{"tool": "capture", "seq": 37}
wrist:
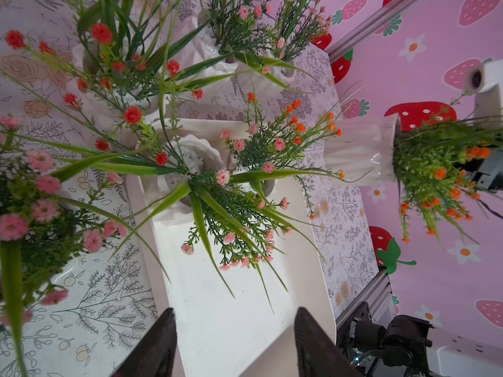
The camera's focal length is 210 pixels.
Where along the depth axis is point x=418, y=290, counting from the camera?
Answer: 26.2 inches
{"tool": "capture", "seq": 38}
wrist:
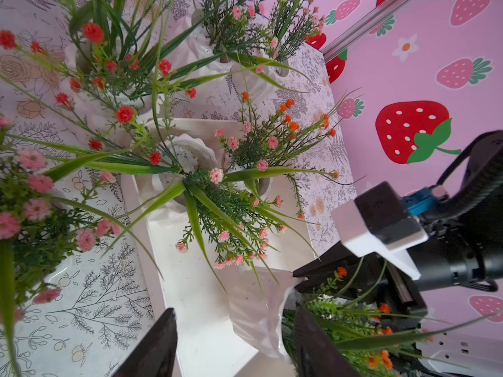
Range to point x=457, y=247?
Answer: 7.1 inches
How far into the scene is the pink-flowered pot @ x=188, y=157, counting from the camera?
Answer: 10.1 inches
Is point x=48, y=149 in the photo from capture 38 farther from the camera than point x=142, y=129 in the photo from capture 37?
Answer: yes
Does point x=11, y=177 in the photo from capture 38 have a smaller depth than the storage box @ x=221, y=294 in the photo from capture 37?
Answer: yes
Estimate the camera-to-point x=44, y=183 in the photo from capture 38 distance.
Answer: 3.9 inches
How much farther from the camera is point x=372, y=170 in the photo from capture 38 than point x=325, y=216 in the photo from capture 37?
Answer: 7.6 inches
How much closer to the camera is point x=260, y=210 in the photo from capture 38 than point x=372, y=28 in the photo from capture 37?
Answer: 18.9 inches
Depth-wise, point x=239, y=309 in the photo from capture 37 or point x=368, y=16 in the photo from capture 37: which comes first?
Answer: point x=239, y=309 in the photo from capture 37
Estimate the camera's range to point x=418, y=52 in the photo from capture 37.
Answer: 24.6 inches
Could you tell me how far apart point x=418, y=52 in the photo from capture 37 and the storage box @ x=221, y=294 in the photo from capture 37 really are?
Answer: 30.6 inches
